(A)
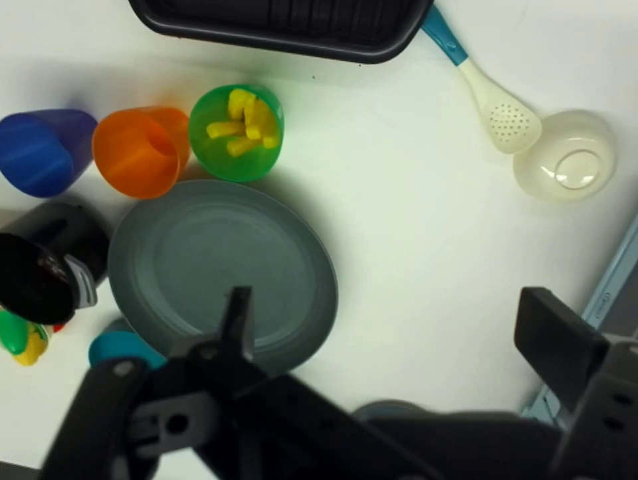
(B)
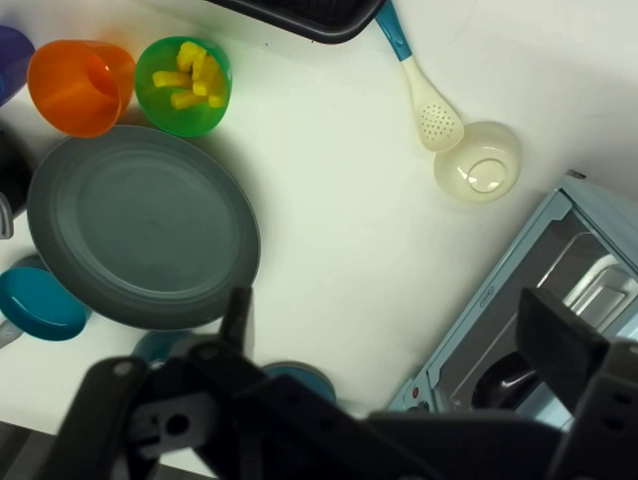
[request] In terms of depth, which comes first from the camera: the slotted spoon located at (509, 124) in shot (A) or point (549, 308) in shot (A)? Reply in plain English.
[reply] Of the slotted spoon located at (509, 124) in shot (A) and point (549, 308) in shot (A), nearest the camera position is point (549, 308) in shot (A).
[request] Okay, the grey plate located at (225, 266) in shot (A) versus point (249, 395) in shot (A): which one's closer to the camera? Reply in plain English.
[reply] Out of the grey plate located at (225, 266) in shot (A) and point (249, 395) in shot (A), closest to the camera is point (249, 395) in shot (A).
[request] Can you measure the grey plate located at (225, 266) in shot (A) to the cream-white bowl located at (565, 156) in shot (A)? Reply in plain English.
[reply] The vector from the grey plate located at (225, 266) in shot (A) to the cream-white bowl located at (565, 156) in shot (A) has a length of 35.0 cm.
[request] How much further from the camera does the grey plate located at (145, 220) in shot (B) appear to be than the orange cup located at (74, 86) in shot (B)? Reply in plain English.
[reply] The grey plate located at (145, 220) in shot (B) sits deeper in the scene than the orange cup located at (74, 86) in shot (B), by 10.2 cm.
